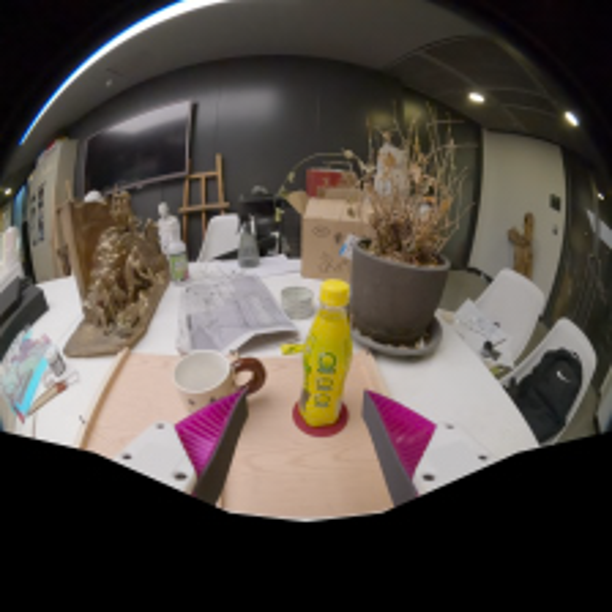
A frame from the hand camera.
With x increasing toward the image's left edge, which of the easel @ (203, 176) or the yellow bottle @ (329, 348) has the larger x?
The easel
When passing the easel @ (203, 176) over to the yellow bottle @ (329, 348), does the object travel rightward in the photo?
Yes
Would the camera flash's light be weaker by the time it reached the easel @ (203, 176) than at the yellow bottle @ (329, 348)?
Yes
